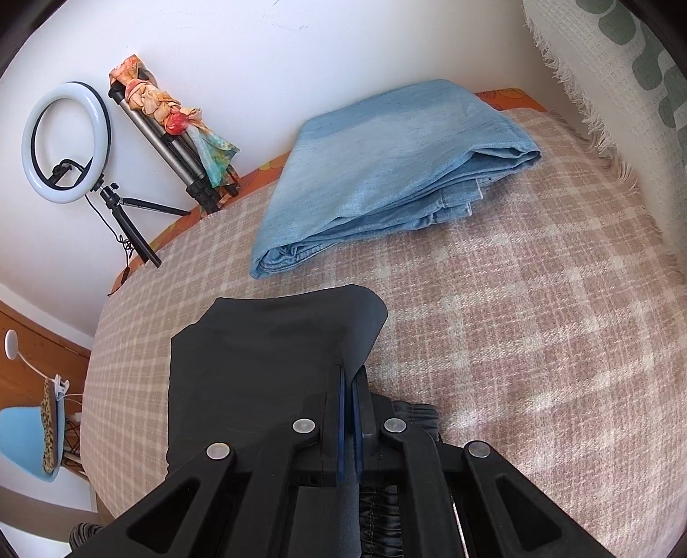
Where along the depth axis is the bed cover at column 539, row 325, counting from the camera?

It's roughly 14.6 cm from the lens.

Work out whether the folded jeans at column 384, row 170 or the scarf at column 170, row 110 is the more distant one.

That would be the scarf.

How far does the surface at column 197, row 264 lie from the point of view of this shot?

It's about 37.0 cm away.

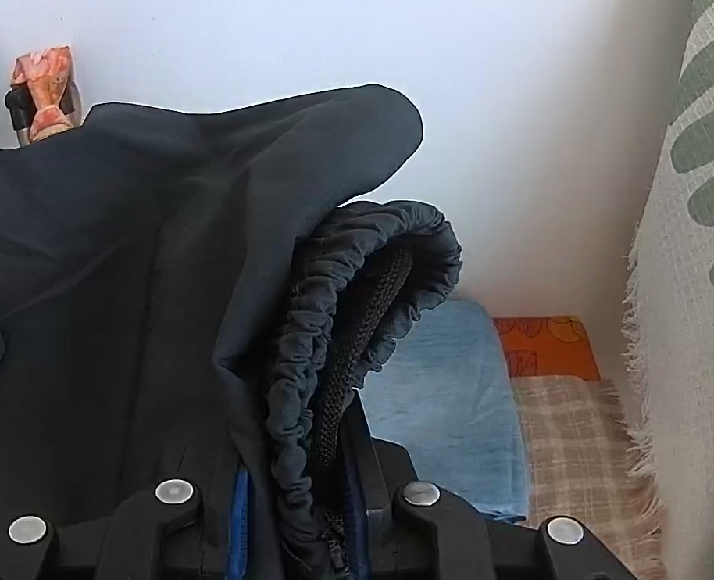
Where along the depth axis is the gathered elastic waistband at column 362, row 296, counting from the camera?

It's roughly 10.9 cm from the lens.

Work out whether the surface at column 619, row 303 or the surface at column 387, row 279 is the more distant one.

That would be the surface at column 619, row 303.

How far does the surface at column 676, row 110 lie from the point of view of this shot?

It's about 28.9 cm away.

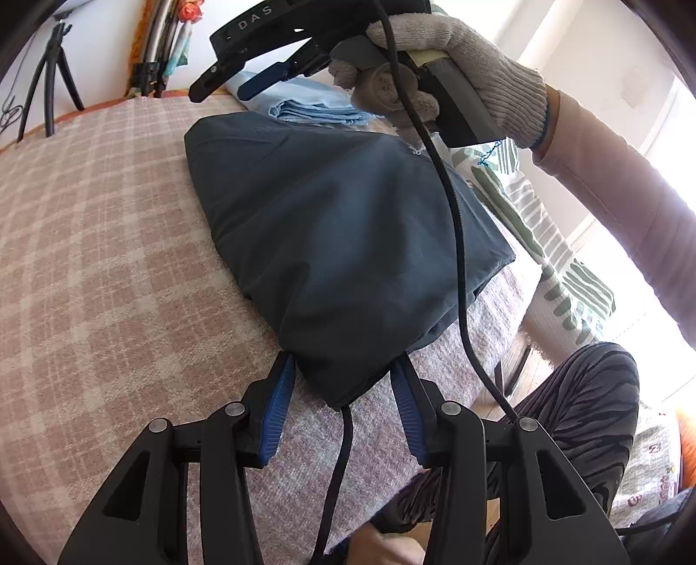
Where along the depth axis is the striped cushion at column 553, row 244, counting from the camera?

It's roughly 71.7 cm from the lens.

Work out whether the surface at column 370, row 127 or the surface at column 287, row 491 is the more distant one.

That would be the surface at column 370, row 127.

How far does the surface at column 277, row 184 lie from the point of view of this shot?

It's about 16.8 cm away.

